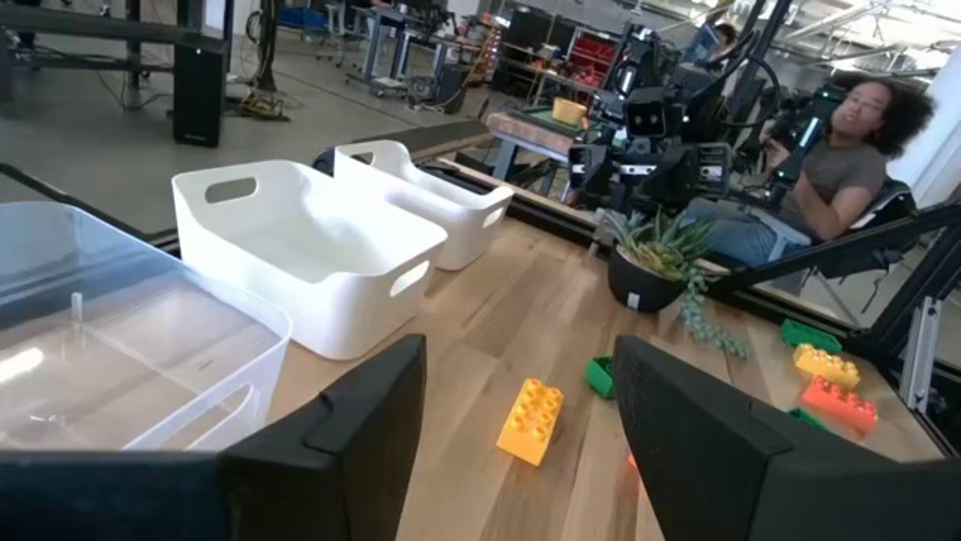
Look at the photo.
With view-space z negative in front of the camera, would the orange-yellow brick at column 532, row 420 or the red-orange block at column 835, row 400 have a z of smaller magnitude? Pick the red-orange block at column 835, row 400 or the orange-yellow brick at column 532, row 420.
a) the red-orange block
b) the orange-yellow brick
b) the orange-yellow brick
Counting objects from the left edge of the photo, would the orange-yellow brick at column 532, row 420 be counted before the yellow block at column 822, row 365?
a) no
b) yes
b) yes
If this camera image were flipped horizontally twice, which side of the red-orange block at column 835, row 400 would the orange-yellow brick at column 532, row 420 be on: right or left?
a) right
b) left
b) left
